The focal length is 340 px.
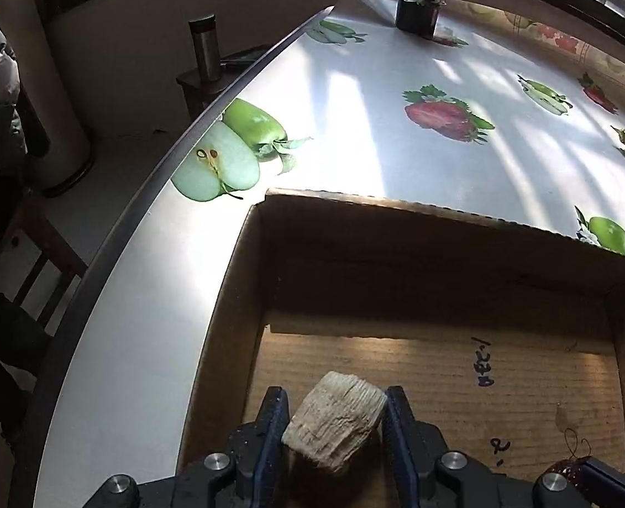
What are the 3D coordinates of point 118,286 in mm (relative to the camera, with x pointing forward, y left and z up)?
(122, 79, -10)

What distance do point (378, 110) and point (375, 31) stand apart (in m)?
0.218

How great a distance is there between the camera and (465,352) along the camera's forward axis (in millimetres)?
123

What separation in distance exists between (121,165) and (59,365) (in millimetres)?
1532

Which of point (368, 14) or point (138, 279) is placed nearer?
point (138, 279)

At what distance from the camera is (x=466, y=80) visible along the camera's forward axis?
0.927ft

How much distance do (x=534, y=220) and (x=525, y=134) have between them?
0.108m

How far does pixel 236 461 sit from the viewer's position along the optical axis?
0.069 meters

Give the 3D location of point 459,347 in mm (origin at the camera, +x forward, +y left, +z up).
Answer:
(124, -60, -37)

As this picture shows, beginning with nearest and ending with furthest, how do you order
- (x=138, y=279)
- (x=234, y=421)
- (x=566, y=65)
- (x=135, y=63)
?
(x=234, y=421) → (x=138, y=279) → (x=566, y=65) → (x=135, y=63)

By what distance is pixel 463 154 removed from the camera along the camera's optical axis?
0.674 ft

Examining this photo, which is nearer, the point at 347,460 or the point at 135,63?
the point at 347,460

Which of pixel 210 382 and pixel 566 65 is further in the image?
pixel 566 65

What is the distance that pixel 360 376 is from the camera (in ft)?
0.394

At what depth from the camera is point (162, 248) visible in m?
0.138

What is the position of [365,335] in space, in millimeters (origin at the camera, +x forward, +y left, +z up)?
(129, -21, -32)

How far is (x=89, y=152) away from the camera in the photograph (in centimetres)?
138.2

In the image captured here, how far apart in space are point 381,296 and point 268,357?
52mm

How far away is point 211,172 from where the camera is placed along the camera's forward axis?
16.7 cm

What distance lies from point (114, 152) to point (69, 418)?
1700 mm

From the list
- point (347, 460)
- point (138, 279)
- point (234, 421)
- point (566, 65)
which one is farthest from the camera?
point (566, 65)

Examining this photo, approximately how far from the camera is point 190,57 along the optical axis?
110.7 centimetres

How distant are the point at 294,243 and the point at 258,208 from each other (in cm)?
2.2
